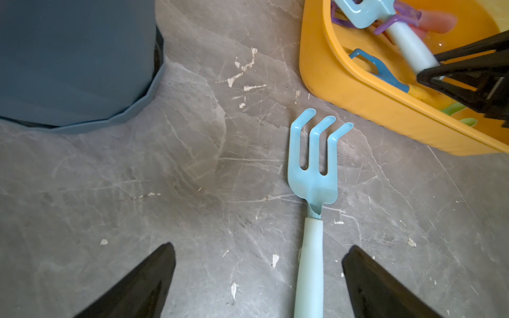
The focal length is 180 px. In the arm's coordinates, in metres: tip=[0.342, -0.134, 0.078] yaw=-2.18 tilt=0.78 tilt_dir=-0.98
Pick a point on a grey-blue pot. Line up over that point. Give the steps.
Grey-blue pot: pixel (77, 62)
Going straight down, the gripper lands at: (229, 233)
Offset right in the picture ≈ -0.085 m
Offset up in the picture ≈ 0.078 m
Picture right, in the arm's axes = (cos(yaw), sin(yaw)) = (cos(-2.18), sin(-2.18)) = (-0.572, -0.820)
Picture up, in the arm's axes = (-sin(yaw), cos(yaw)) = (0.820, -0.572)
Move = offset right * picture right + offset up * picture up = -0.085 * (-0.572, -0.820) + 0.078 * (0.820, -0.572) = (0.113, 0.025) m
Goal = tip + move = (0.342, -0.134) + (0.113, 0.025) = (0.455, -0.109) m
Distance to move = sqrt(0.113^2 + 0.025^2) = 0.116 m
Already lined up (within 0.02 m)? 0.116 >= 0.02, so no
